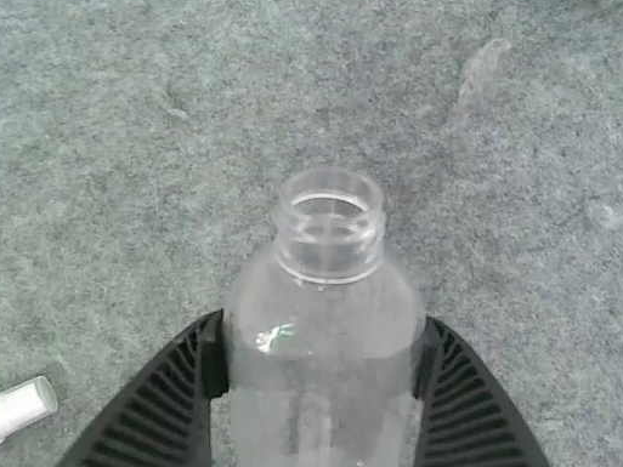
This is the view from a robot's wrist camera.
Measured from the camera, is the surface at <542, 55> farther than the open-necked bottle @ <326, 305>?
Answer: yep
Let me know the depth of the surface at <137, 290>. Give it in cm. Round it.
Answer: approx. 27 cm
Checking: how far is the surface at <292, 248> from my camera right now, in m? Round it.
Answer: approx. 0.11 m
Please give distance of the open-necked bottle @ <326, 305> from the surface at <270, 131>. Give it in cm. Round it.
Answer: approx. 20 cm
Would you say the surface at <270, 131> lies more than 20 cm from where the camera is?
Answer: yep
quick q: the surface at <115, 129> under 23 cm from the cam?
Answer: nope
